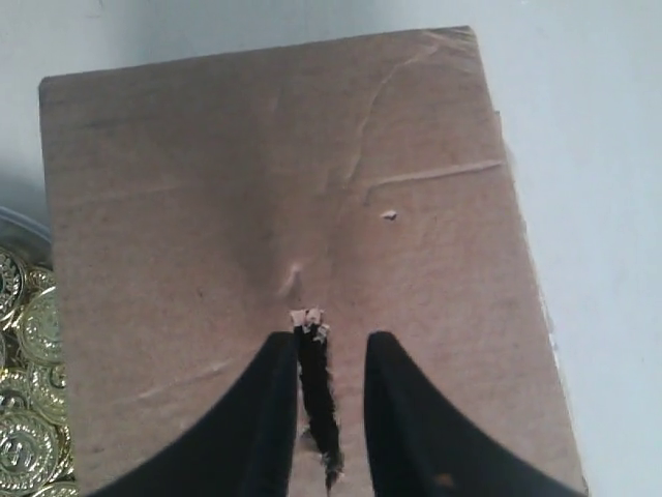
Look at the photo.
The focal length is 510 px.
**Question:** Work out how far the spot at pixel (540, 309) is from the camera's viewpoint.
**Answer:** 16.1 cm.

**Question:** How far away does the spot at pixel (74, 52) sit from the point where this was shot?
**Answer:** 27.4 cm.

**Question:** What's the z-distance of the spot at pixel (359, 81) from the camera?
**Answer:** 16.5 cm.

**Question:** Give me the depth of the spot at pixel (314, 152).
**Answer:** 16.0 cm.

**Question:** I wonder if the spot at pixel (565, 221) is further away from the camera than the spot at pixel (136, 392).
**Answer:** Yes.

**Question:** Range to the spot at pixel (204, 85)?
**Answer:** 16.0 cm.

**Question:** distance the spot at pixel (136, 392) and the spot at pixel (314, 152)
**Answer:** 8.7 cm.

